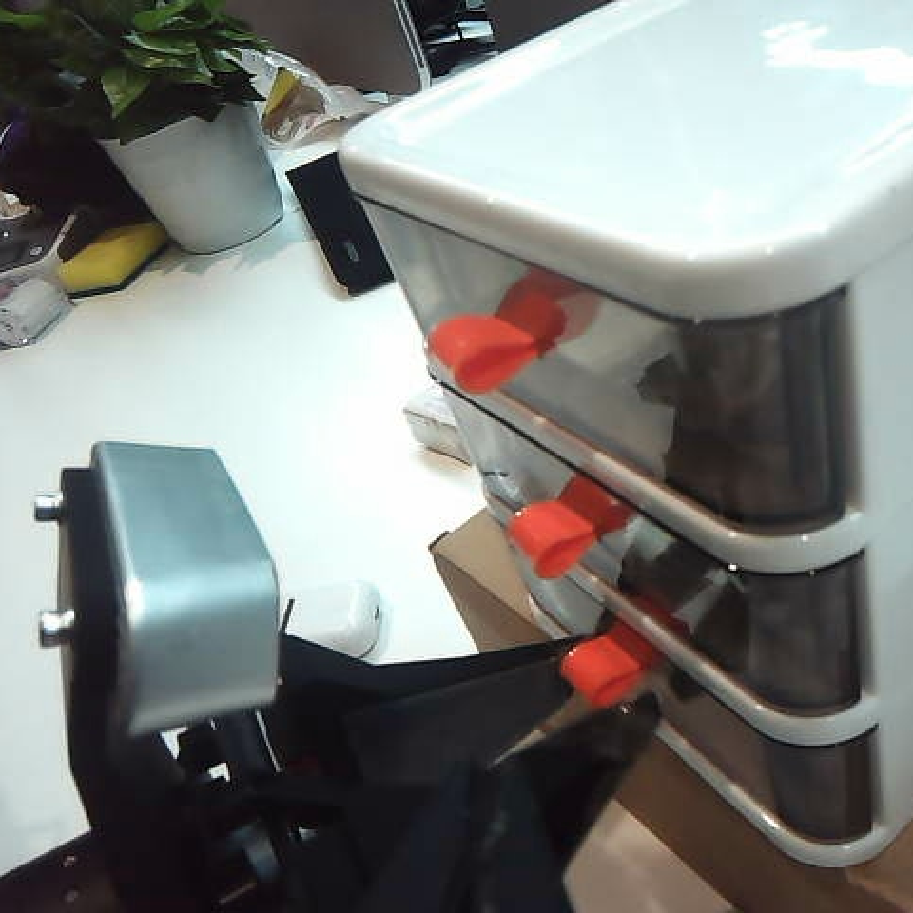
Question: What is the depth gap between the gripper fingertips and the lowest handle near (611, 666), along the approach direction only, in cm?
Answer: 10 centimetres.

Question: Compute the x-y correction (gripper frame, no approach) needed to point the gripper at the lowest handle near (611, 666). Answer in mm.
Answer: 17 millimetres to the right; 78 millimetres down.

